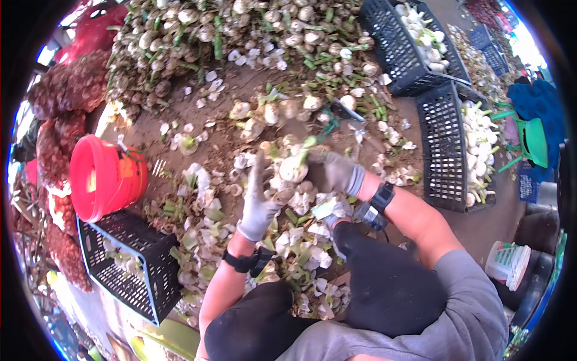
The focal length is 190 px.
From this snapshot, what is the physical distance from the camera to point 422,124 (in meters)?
0.522

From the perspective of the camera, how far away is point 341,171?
0.344 metres

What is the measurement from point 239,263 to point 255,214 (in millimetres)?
97

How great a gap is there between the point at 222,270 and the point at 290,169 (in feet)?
0.749

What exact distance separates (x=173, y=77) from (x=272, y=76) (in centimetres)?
35.7

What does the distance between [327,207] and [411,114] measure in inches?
19.15

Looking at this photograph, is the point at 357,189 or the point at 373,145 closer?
the point at 357,189

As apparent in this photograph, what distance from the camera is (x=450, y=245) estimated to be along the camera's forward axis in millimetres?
211

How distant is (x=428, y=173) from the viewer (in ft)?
1.744

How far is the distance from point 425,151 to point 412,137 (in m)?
0.074

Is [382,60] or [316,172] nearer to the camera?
[316,172]

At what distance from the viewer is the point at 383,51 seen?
0.456 metres

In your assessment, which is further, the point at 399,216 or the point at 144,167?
the point at 144,167

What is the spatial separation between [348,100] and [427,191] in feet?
1.423

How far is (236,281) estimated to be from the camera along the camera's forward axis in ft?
1.007

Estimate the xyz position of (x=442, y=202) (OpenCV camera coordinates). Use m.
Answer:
(0.488, 0.048, 0.443)

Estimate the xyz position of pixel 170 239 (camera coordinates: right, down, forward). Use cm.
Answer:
(-36.0, 15.6, 45.2)

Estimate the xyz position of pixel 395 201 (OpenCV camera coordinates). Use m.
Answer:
(0.205, 0.027, 0.318)

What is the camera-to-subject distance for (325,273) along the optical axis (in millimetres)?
562

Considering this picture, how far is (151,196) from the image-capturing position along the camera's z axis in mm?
496

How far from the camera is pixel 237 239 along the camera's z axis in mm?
315
